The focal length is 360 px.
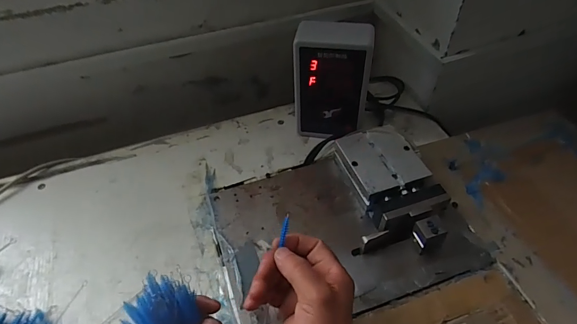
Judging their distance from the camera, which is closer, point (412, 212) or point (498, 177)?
point (412, 212)

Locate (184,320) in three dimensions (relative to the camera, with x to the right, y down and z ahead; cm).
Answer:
(-9.4, 14.3, 32.9)

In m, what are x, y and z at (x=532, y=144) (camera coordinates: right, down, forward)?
(0.400, -0.028, 0.598)

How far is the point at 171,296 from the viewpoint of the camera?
32.5 centimetres

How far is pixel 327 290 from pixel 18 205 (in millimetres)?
497

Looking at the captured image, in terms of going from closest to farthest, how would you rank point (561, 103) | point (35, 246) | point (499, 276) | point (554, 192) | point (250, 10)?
point (499, 276), point (35, 246), point (554, 192), point (250, 10), point (561, 103)

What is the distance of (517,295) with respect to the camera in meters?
0.427

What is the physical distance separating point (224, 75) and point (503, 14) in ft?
1.596

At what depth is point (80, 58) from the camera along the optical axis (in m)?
0.595

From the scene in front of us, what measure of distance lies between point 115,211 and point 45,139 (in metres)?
0.283

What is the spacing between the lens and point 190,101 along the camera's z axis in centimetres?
72.5

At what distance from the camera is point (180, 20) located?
605mm

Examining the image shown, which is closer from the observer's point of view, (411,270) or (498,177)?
(411,270)

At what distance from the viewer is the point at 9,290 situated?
455 mm

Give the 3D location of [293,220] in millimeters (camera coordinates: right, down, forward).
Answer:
(7, 81, 498)

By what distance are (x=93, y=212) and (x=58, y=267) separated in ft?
0.294

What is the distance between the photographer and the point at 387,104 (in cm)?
64.7

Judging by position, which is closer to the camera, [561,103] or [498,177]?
[498,177]

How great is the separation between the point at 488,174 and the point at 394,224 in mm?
197

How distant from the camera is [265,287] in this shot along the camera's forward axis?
0.346 metres

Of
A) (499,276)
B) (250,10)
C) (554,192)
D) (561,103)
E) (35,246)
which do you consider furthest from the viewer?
(561,103)

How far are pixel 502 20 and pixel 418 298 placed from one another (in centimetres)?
44.6

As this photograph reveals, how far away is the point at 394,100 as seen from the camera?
636 millimetres
